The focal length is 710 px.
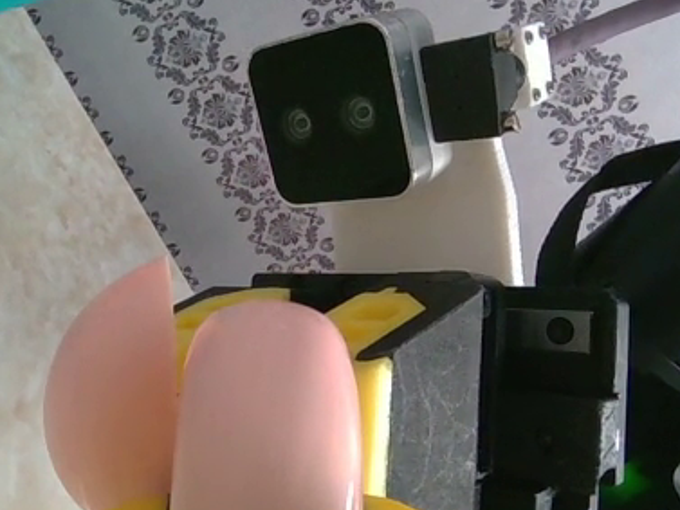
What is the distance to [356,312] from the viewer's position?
0.457 feet

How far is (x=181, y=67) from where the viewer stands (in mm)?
604

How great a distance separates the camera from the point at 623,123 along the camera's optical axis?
59.7cm

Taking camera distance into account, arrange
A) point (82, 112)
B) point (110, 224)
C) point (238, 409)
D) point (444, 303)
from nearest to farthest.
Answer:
point (238, 409), point (444, 303), point (110, 224), point (82, 112)

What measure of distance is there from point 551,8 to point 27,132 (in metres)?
0.400

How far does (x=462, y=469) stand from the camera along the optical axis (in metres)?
0.135

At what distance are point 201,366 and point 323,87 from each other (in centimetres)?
11.0

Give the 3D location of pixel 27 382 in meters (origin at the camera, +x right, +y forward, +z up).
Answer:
(-0.159, 0.345, -0.065)

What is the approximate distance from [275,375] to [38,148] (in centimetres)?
42.8

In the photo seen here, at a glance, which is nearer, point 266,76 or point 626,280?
point 266,76

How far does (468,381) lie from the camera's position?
0.137 meters

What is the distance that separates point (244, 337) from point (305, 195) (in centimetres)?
10.9

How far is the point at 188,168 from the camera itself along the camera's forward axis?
632 mm

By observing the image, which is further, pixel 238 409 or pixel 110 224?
pixel 110 224

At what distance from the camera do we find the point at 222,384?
2.93 inches

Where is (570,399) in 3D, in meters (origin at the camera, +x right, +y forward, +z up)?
(0.048, 0.156, -0.031)

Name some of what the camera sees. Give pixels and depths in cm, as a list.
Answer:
- pink charging case [258, 458]: 7.1 cm

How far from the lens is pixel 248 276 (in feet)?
2.168
